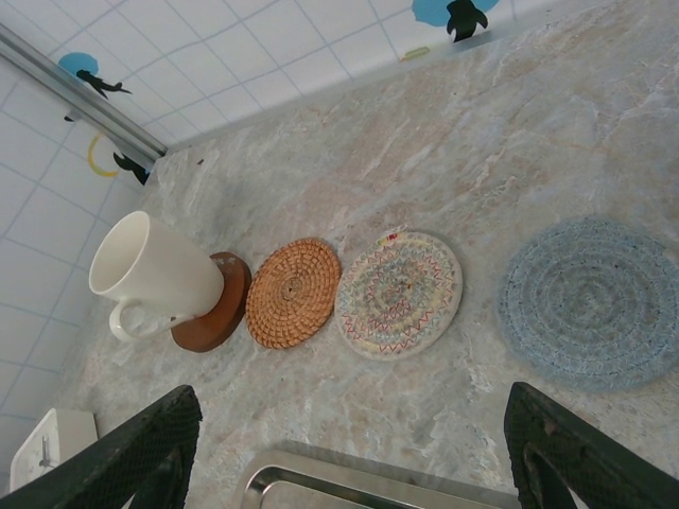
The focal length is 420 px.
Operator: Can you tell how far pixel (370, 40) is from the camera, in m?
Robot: 0.477m
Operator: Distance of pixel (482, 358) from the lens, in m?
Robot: 0.268m
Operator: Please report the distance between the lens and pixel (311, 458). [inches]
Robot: 11.4in
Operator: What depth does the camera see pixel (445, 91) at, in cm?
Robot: 39.8cm
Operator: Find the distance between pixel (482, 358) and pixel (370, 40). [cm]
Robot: 38.3cm
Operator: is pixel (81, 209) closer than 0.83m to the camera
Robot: Yep
